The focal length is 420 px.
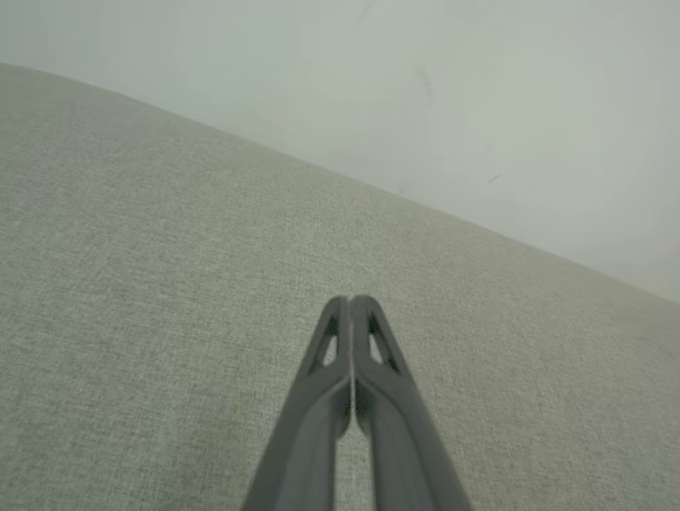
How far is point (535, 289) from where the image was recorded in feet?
1.161

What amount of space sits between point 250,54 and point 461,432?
512 mm

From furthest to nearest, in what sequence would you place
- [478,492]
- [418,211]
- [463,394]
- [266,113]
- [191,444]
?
[266,113] > [418,211] > [463,394] > [478,492] > [191,444]

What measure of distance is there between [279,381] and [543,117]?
1.860 ft

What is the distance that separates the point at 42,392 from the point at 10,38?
589 mm

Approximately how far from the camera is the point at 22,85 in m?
0.331

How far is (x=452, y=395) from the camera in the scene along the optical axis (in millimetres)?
217

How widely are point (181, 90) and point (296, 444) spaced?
59.7cm

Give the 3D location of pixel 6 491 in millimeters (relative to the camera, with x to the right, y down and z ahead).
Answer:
(-104, 73, 124)

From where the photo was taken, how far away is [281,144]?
0.606 m

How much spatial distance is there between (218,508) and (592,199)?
27.62 inches

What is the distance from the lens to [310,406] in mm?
71

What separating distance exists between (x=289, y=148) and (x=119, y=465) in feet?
1.708

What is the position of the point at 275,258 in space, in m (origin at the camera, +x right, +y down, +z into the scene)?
(-0.038, 0.002, 0.253)

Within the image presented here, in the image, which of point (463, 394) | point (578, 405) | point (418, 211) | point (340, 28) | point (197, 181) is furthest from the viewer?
point (340, 28)

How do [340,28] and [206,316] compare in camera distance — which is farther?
[340,28]

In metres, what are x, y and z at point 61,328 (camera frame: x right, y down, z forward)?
(-0.114, 0.030, 0.170)

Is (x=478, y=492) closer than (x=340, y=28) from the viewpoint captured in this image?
Yes

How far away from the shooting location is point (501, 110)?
585 millimetres

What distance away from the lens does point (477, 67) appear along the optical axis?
55.5 cm

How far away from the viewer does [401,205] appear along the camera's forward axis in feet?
1.316

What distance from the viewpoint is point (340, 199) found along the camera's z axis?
1.176 feet

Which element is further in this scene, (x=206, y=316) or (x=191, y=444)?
(x=206, y=316)
